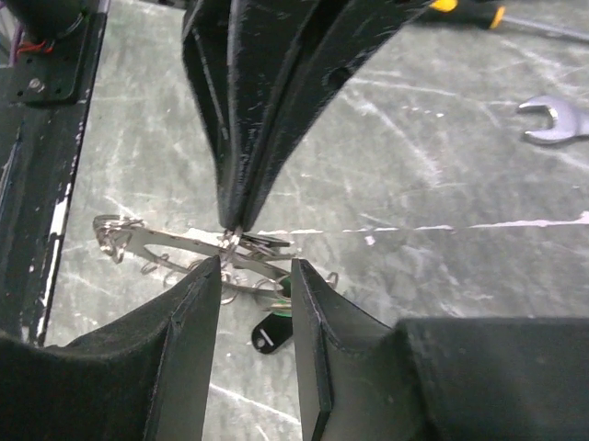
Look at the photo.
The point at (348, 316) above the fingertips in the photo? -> no
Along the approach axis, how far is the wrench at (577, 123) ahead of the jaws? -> about 0.178 m
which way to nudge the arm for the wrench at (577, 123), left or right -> right
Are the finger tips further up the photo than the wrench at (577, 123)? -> no
